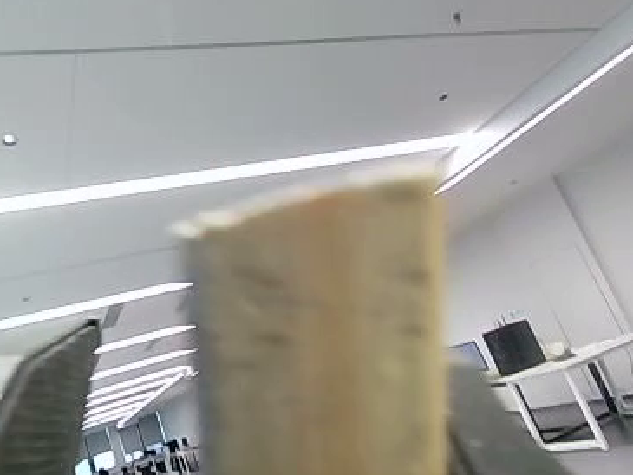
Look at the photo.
Question: Could you check if point <255, 247> is closer to the camera than 0.1 meters? Return a boolean.
Answer: True

Question: How far into the scene is point <337, 434>, counting from the camera? (Unit: meters)
Answer: 0.062 meters

Question: Find out if point <287, 286> is farther than 0.039 meters from the camera
Return a boolean.
Answer: True

Question: how far is point <240, 448> from point <255, 247> in real life
(Unit: meters)
Answer: 0.024 meters

Question: Is point <240, 448> more distant from the camera than 0.03 meters? Return a boolean.
Answer: True

